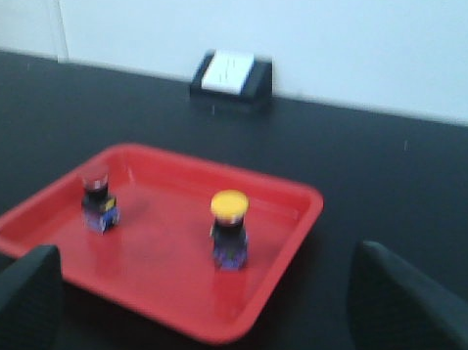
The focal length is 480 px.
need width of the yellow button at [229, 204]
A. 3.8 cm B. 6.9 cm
A
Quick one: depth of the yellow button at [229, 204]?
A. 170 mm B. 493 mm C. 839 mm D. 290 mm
B
